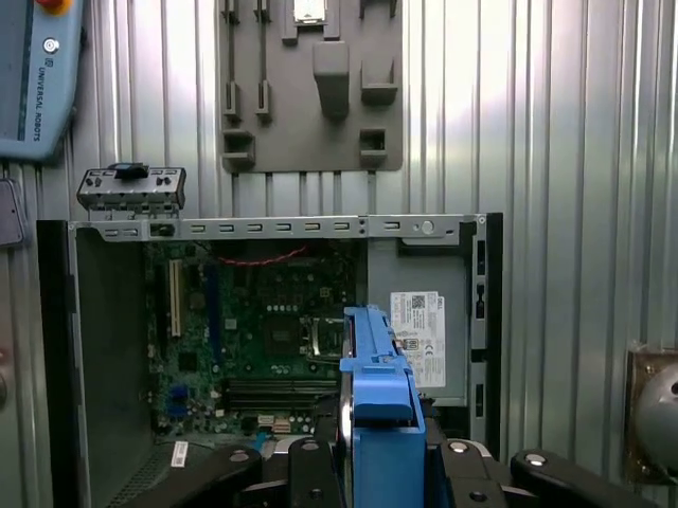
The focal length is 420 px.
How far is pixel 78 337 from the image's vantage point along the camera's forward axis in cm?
33.5

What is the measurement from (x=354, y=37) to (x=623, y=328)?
45.7cm

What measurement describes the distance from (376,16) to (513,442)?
0.521 metres

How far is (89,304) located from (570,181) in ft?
1.673

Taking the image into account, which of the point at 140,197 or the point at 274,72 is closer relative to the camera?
the point at 140,197

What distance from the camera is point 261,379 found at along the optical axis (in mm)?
484

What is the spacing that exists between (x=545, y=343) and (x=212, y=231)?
0.396 metres

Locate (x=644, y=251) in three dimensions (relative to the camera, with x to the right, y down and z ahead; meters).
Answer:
(0.354, -0.009, 0.479)

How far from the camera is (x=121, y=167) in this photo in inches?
13.87

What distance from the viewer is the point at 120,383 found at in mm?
423

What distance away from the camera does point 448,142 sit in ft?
1.575

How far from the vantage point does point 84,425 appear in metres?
0.340

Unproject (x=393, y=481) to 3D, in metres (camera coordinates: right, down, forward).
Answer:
(0.016, 0.063, 0.119)

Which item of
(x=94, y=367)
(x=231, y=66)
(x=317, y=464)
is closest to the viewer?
(x=317, y=464)

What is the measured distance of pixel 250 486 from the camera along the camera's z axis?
4.02 inches

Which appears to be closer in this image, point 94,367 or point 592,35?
point 94,367

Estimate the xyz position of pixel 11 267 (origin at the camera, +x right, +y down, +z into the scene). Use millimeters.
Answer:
(-399, 10, 505)

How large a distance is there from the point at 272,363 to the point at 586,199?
40.8 cm

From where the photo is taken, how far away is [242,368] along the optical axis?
486mm

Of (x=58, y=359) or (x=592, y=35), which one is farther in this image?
(x=592, y=35)

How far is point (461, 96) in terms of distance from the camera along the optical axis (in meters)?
0.477

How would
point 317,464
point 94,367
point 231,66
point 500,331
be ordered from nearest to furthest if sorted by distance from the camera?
point 317,464 → point 500,331 → point 94,367 → point 231,66

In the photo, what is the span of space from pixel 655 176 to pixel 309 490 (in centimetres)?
55.3
